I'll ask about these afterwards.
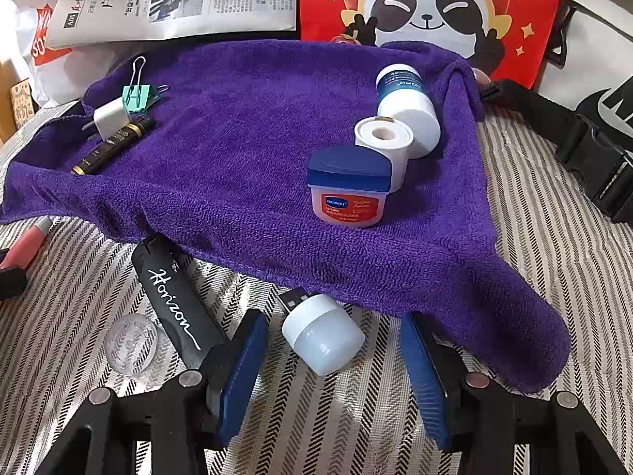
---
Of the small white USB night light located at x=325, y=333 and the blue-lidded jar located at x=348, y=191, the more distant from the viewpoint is the blue-lidded jar.
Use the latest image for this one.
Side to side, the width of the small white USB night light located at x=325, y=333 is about 23 mm.
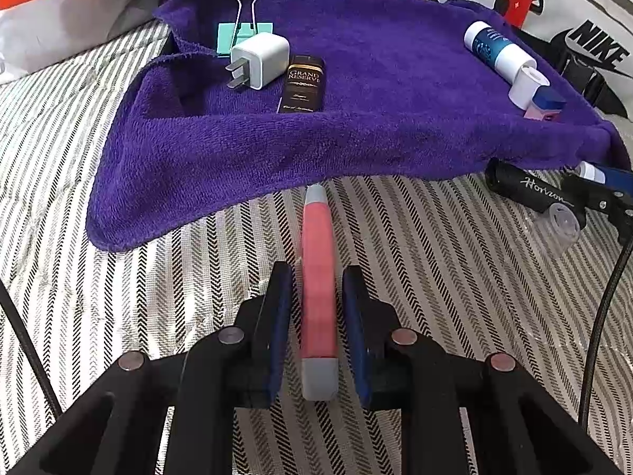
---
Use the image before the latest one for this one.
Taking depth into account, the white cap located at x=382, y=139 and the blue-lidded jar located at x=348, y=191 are 45 mm apart.
